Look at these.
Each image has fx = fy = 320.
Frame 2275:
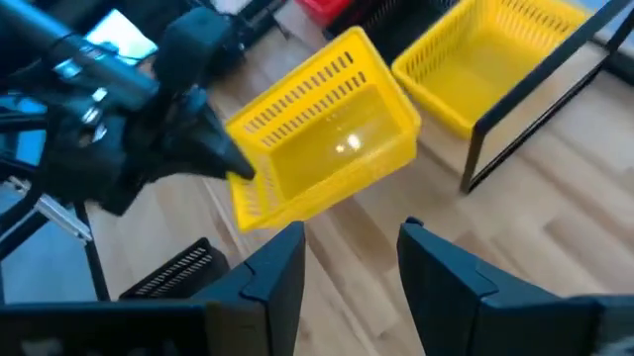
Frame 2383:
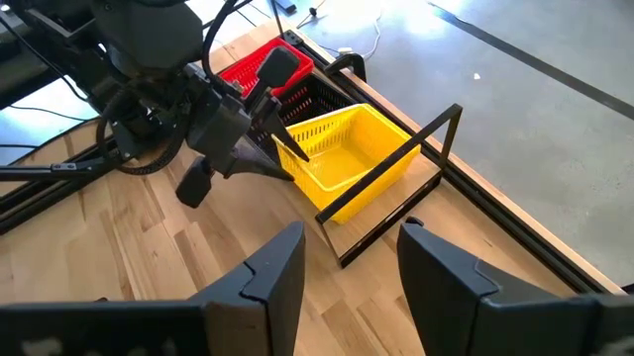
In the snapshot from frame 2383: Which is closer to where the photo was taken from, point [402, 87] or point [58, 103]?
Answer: point [58, 103]
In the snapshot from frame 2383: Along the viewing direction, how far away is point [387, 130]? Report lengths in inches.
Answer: 18.4 inches
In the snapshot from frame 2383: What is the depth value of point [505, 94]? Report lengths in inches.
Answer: 66.1 inches
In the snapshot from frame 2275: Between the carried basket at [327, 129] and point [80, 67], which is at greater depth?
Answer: the carried basket at [327, 129]
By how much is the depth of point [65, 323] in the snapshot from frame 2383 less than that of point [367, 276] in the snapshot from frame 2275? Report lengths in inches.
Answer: 14.0 inches
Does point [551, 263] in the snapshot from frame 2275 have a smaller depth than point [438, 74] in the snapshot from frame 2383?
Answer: yes
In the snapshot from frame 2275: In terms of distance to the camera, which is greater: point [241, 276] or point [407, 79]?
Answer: point [407, 79]
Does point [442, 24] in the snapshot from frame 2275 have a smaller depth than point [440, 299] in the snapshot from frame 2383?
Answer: no
